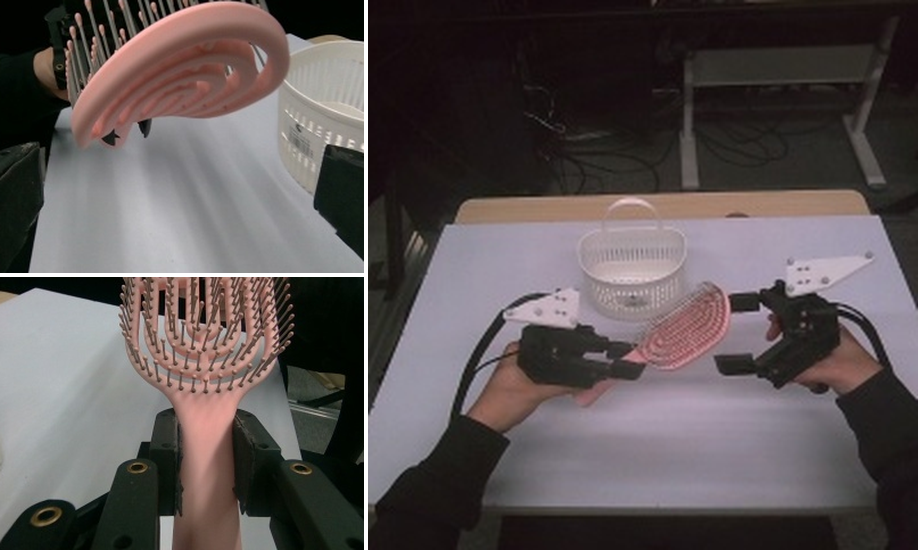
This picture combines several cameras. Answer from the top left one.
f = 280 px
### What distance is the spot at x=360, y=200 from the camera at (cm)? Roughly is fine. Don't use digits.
Eight centimetres.

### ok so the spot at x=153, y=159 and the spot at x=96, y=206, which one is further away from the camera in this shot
The spot at x=153, y=159.

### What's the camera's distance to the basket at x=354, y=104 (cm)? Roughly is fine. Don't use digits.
Thirty-two centimetres.

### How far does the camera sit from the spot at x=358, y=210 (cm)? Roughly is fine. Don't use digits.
Eight centimetres.

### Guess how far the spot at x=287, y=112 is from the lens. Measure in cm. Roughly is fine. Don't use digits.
Twenty-six centimetres.

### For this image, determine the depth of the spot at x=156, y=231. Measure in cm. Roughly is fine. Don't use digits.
Twenty-six centimetres.

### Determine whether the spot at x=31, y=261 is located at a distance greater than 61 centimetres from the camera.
No.

